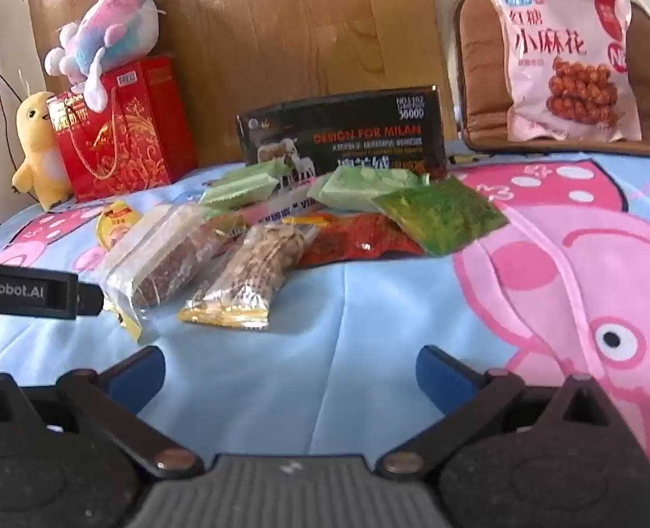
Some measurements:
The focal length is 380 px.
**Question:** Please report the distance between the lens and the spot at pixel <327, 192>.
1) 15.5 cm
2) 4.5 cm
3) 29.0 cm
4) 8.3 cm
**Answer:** 3

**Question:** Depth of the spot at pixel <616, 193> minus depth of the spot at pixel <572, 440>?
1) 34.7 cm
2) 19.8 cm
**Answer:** 2

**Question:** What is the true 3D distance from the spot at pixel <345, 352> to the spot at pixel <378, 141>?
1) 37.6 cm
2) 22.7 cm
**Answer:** 2

